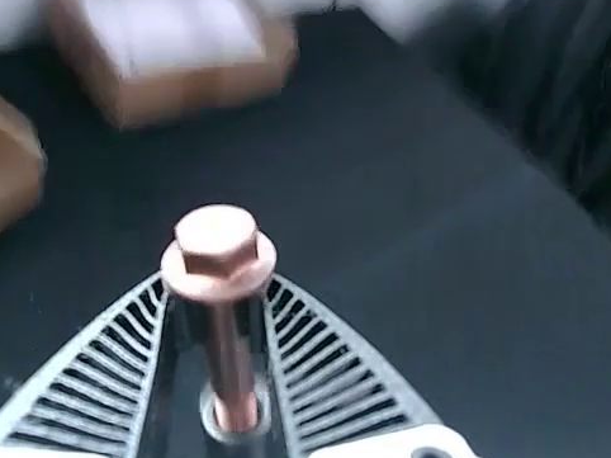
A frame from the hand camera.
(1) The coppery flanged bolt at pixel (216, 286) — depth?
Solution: 11.7cm
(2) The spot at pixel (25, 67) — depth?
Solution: 33.3cm
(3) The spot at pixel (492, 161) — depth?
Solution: 45.4cm
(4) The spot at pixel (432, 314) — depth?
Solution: 36.7cm
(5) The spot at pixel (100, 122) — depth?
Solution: 33.7cm
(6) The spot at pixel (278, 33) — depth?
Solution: 42.6cm
